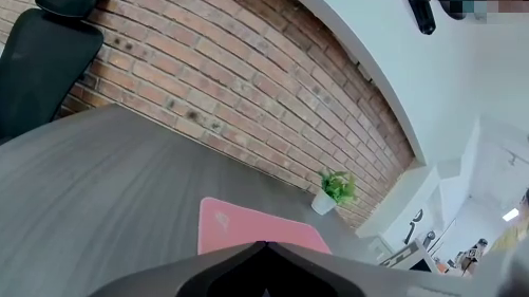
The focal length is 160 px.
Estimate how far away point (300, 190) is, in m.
0.824
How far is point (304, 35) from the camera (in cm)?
51.7
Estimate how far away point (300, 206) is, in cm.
63.9
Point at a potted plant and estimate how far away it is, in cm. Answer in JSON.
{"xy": [337, 190], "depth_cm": 66.8}
